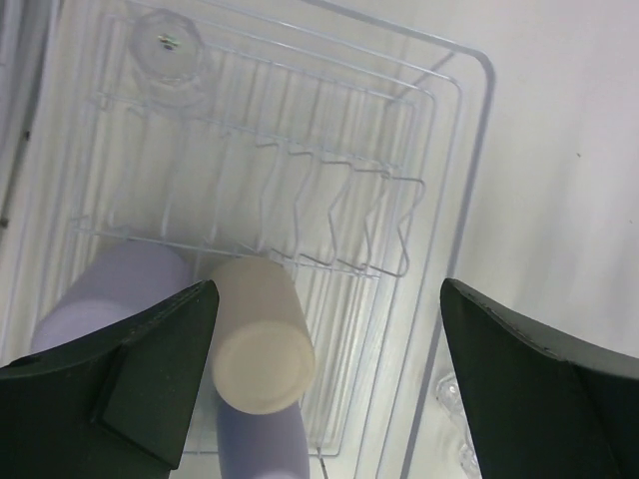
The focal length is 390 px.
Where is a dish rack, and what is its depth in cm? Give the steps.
Pixel: (322, 152)
Opposite edges: (22, 179), (455, 265)
Apparent span = sqrt((455 - 22)^2 + (265 - 179)^2) = 441 px
Real span ≈ 41.4 cm
Depth = focal length * real span / apparent span = 390 * 41.4 / 441 = 36.6 cm
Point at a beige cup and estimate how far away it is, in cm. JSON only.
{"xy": [263, 354], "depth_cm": 22.7}
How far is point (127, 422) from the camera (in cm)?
8.7
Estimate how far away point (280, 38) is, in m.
0.357
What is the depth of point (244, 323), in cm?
22.5
